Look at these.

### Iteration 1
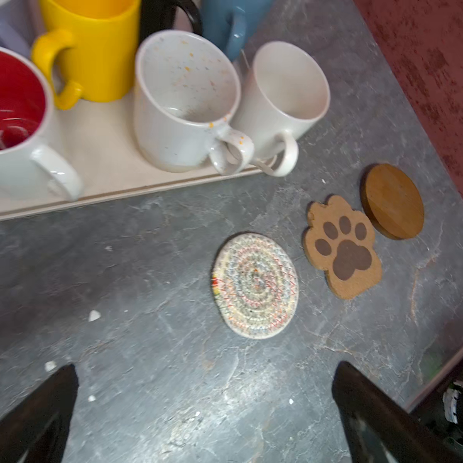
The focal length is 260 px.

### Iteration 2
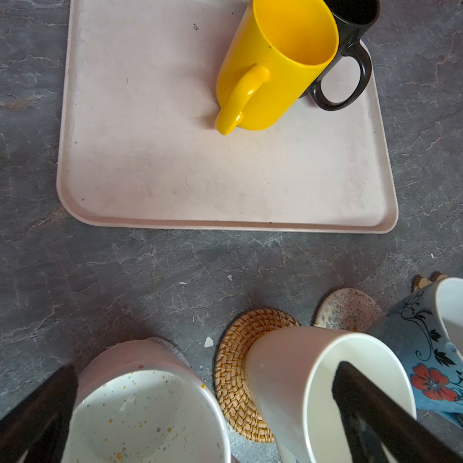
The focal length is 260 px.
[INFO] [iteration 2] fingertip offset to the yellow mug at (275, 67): 0.06 metres right / 0.10 metres up / 0.18 metres forward
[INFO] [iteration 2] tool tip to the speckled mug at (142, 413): 0.14 metres
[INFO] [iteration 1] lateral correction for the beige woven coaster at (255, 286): Right
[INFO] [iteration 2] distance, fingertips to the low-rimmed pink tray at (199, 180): 0.20 metres
